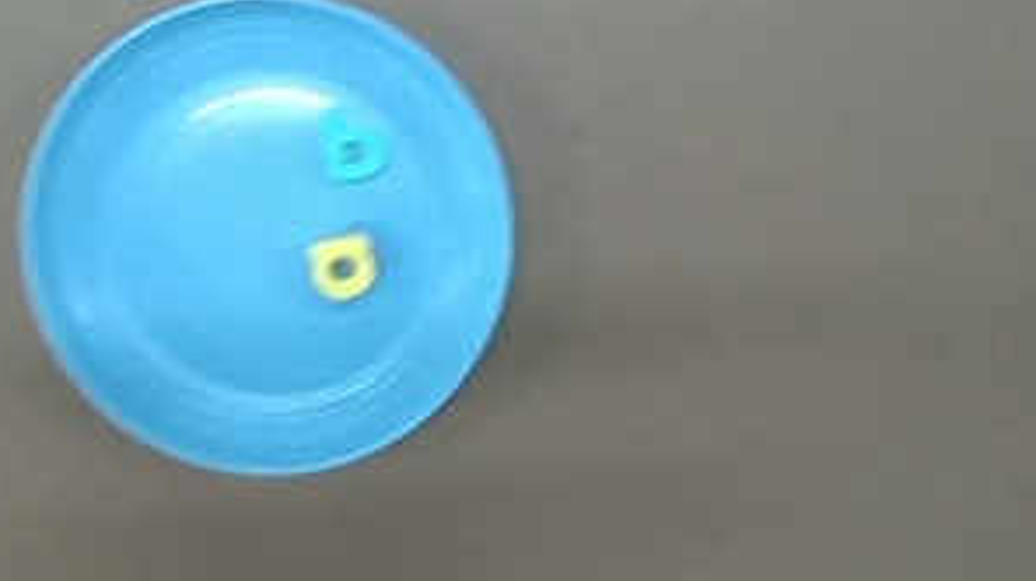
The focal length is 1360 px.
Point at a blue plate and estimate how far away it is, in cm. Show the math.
Pixel: (264, 204)
Edges: (22, 234), (512, 234)
Size in pixels = 512 - 22 = 490 px
Real size ≈ 19.8 cm
Distance = focal length * real size / size in pixels = 1360 * 19.8 / 490 = 55.0 cm
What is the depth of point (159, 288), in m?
0.570
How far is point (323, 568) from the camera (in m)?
0.598
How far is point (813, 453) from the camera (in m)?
0.589
